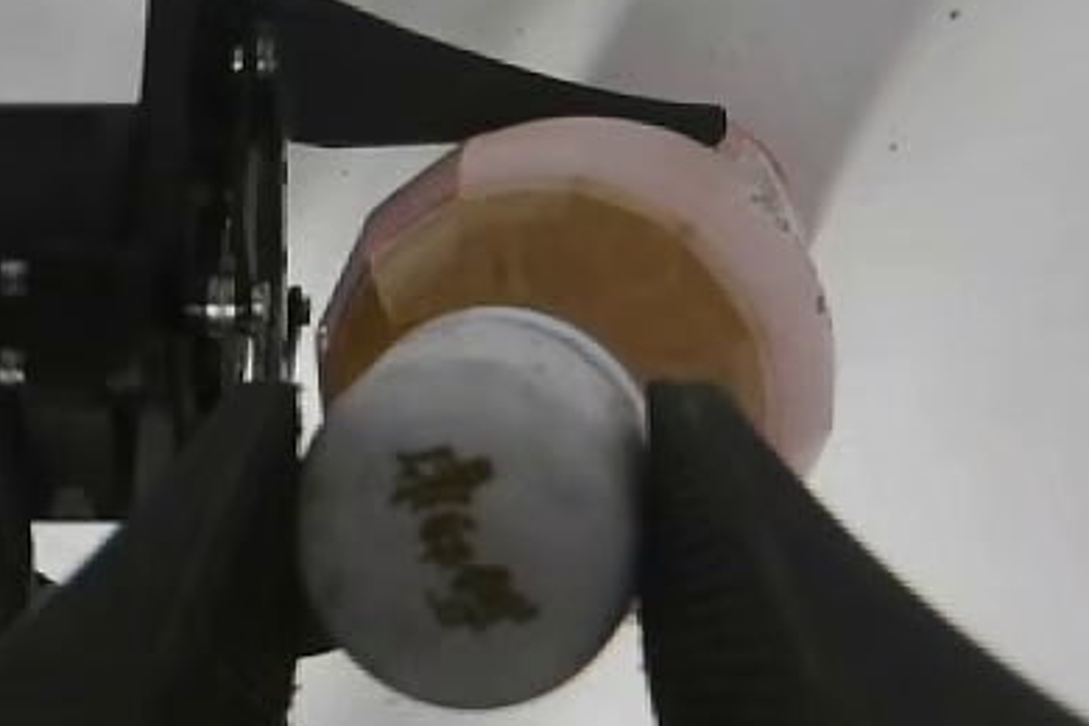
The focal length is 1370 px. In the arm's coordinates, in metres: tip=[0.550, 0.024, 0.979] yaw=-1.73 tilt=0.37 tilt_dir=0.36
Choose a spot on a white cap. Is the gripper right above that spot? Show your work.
White cap: pixel (473, 509)
Going straight down, the gripper lands at: (479, 487)
Offset right in the picture: about 0.001 m
Offset up in the picture: about 0.003 m
Picture right, in the arm's axes = (cos(yaw), sin(yaw)) = (cos(-1.73), sin(-1.73)) = (-0.159, -0.987)
Picture up, in the arm's axes = (-sin(yaw), cos(yaw)) = (0.987, -0.159)
Move = offset right * picture right + offset up * picture up = 0.001 * (-0.159, -0.987) + 0.003 * (0.987, -0.159) = (0.003, -0.001) m
Target = tip + move = (0.550, 0.024) + (0.003, -0.001) = (0.553, 0.023) m
Distance to move = sqrt(0.003^2 + (-0.001)^2) = 0.003 m
Lined up (within 0.02 m)? 0.003 < 0.02, so yes
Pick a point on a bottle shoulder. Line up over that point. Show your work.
Bottle shoulder: pixel (707, 269)
Going straight down, the gripper lands at: (479, 487)
Offset right in the picture: about 0.019 m
Offset up in the picture: about 0.015 m
Picture right, in the arm's axes = (cos(yaw), sin(yaw)) = (cos(-1.73), sin(-1.73)) = (-0.159, -0.987)
Picture up, in the arm's axes = (-sin(yaw), cos(yaw)) = (0.987, -0.159)
Move = offset right * picture right + offset up * picture up = 0.019 * (-0.159, -0.987) + 0.015 * (0.987, -0.159) = (0.012, -0.021) m
Target = tip + move = (0.550, 0.024) + (0.012, -0.021) = (0.562, 0.003) m
Distance to move = sqrt(0.012^2 + (-0.021)^2) = 0.024 m
Lined up before the move (within 0.02 m)? 0.024 >= 0.02, so no
